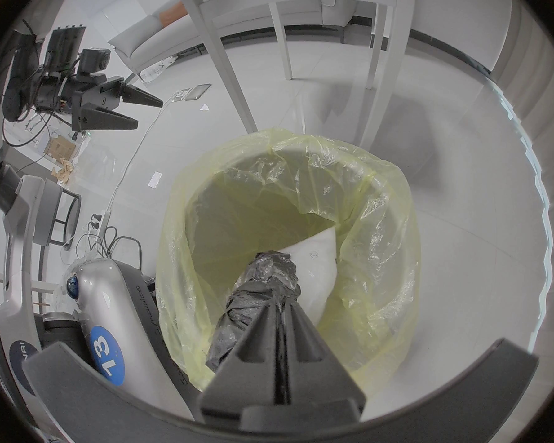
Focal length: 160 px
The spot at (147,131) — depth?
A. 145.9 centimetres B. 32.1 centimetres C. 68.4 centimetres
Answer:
C. 68.4 centimetres
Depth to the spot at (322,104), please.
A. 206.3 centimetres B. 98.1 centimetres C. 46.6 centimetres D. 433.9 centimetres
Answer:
C. 46.6 centimetres
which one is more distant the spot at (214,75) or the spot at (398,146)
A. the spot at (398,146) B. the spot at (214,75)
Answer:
B. the spot at (214,75)
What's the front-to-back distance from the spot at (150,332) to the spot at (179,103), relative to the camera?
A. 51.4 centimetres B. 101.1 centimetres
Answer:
A. 51.4 centimetres
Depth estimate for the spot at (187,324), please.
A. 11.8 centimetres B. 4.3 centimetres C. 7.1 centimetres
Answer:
A. 11.8 centimetres
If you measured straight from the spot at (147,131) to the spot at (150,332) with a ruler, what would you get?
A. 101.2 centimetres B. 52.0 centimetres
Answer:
A. 101.2 centimetres
